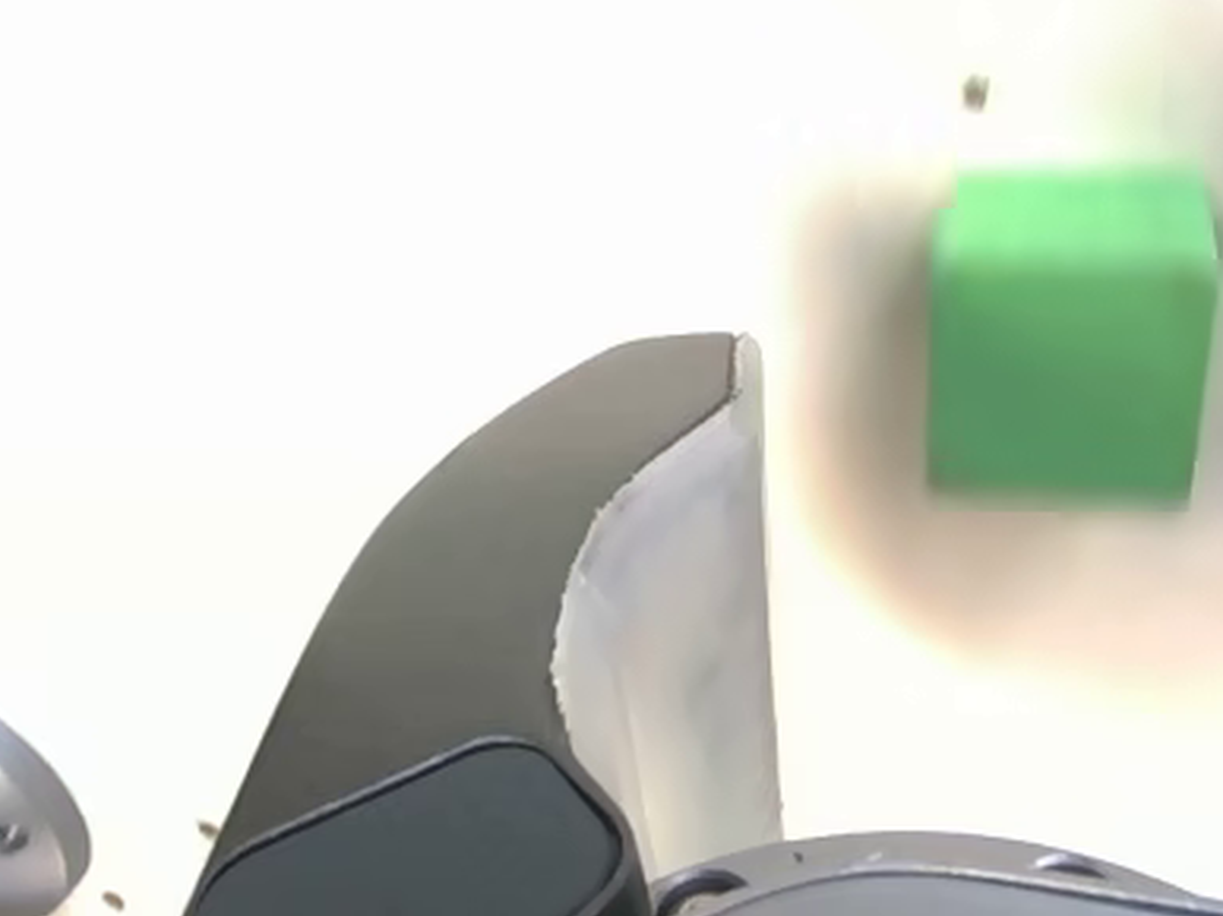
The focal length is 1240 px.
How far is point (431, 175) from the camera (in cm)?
23.2
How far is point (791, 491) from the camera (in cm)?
25.0
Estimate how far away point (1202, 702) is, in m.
0.25
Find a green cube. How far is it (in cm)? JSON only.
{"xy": [1076, 279], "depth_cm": 17.1}
